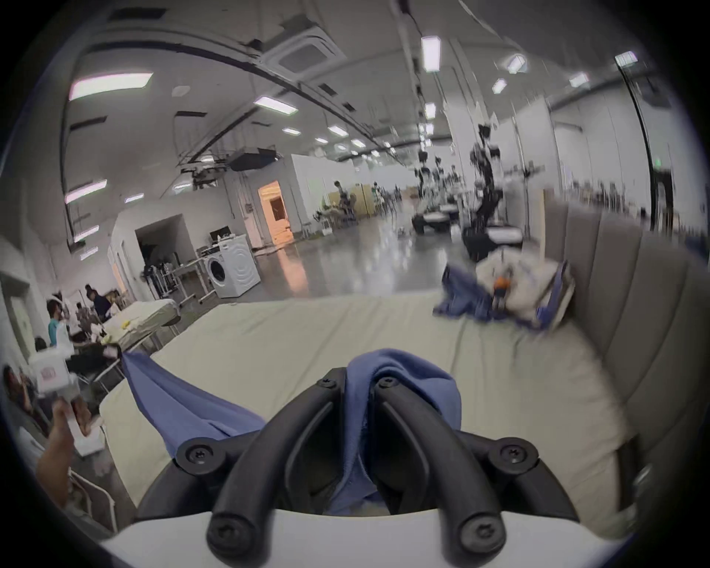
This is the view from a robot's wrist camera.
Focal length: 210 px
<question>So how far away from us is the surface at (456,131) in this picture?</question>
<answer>Maybe 4.08 m.</answer>
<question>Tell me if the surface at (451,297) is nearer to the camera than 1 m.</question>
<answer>yes</answer>
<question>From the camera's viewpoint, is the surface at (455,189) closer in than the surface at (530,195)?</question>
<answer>no</answer>
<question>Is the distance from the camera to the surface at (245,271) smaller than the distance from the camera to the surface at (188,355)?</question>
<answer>no</answer>
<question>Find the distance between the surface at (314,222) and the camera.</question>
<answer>Around 6.83 m.</answer>
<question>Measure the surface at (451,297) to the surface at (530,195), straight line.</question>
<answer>approx 2.76 m</answer>
